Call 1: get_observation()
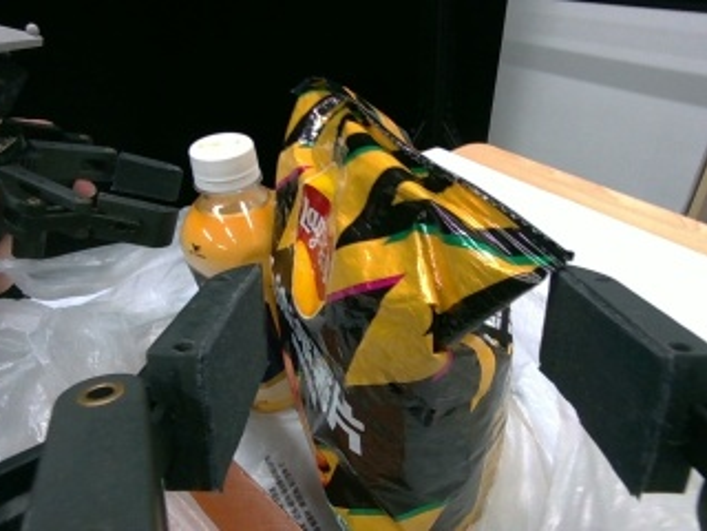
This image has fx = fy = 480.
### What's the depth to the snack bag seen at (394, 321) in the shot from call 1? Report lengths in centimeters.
~12.5 cm

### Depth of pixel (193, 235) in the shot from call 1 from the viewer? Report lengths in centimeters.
~23.0 cm

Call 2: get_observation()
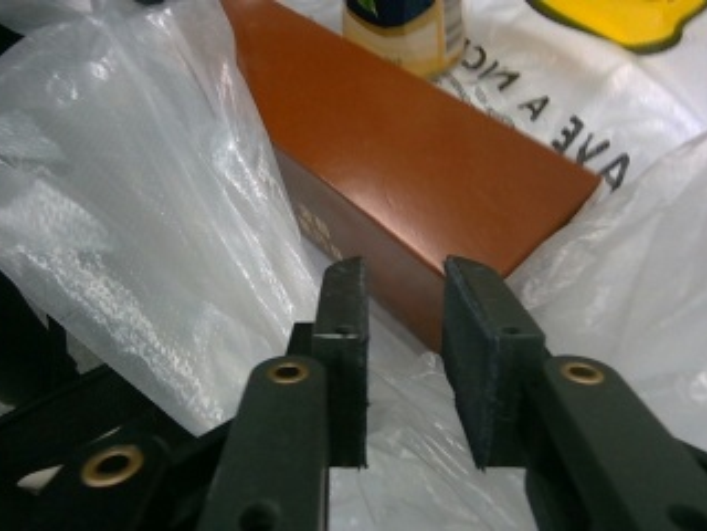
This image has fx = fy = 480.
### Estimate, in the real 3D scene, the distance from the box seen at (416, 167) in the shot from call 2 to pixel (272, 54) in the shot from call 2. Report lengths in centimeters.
~7.9 cm

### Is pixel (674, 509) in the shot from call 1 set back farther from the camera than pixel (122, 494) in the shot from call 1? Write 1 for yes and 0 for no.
1

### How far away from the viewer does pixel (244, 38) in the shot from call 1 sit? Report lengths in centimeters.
~117.0 cm

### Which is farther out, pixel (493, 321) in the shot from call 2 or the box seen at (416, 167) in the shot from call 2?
the box seen at (416, 167) in the shot from call 2

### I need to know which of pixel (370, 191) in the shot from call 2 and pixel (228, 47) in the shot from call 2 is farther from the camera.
pixel (228, 47) in the shot from call 2

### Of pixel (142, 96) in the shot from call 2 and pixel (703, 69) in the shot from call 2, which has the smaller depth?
pixel (142, 96) in the shot from call 2

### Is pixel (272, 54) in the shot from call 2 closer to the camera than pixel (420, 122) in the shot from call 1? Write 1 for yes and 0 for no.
1

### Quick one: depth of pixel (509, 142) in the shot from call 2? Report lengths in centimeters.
~11.1 cm

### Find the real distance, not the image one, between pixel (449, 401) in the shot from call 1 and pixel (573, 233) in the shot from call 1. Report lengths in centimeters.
~34.8 cm

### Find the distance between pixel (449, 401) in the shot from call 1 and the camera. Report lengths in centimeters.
~13.6 cm

